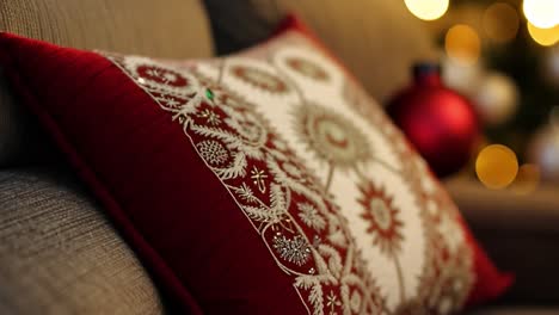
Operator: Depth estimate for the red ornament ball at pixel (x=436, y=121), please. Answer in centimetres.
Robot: 110.1 cm
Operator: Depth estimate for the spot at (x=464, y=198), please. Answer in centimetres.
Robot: 106.4 cm
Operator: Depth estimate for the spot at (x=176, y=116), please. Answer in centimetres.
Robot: 74.7 cm
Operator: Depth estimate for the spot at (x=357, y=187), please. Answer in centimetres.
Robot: 83.9 cm
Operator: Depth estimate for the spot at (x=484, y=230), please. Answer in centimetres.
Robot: 106.2 cm
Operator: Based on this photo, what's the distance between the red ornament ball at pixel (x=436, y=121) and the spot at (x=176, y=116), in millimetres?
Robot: 409 mm
